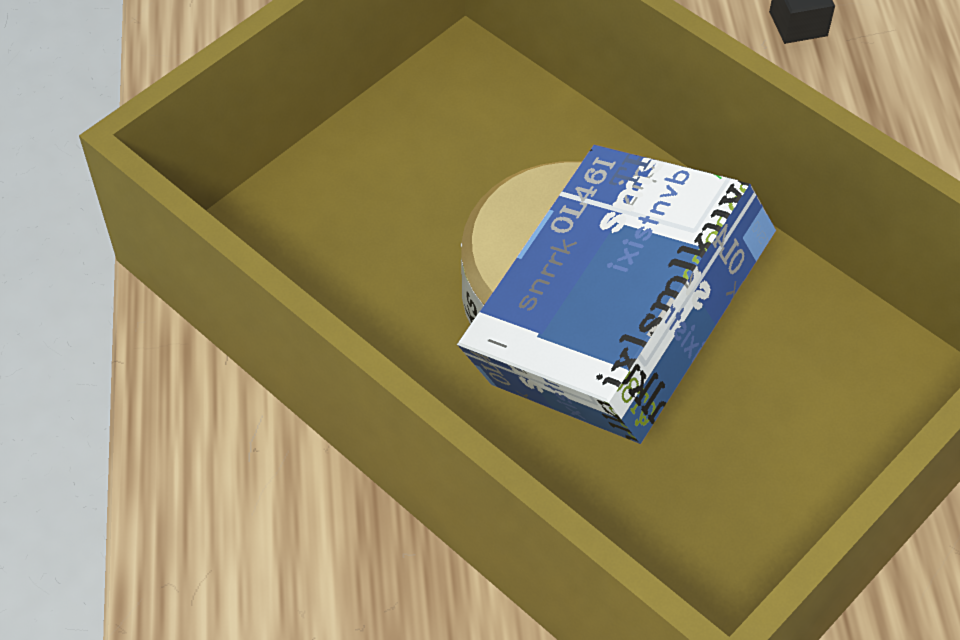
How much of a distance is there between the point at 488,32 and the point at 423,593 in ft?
0.88

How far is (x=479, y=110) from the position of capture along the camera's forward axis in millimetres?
696

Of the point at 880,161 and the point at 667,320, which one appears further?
the point at 880,161

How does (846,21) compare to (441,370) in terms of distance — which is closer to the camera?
(441,370)

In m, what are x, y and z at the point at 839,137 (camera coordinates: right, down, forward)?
(0.131, -0.066, 0.598)

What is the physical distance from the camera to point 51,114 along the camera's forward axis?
1.60 metres

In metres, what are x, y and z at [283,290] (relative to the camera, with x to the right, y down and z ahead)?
(-0.066, -0.010, 0.553)

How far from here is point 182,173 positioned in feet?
2.10

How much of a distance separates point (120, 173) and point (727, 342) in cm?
23.4

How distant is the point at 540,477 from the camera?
1.951ft

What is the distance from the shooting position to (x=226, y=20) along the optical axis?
73.1 cm

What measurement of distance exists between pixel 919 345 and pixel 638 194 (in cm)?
14.0

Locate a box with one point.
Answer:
(619, 289)

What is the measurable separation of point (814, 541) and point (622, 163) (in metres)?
0.15

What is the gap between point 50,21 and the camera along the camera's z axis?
5.472 ft

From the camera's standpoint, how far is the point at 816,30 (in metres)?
0.72

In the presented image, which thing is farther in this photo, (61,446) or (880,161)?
(61,446)

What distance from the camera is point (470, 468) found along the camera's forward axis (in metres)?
0.52
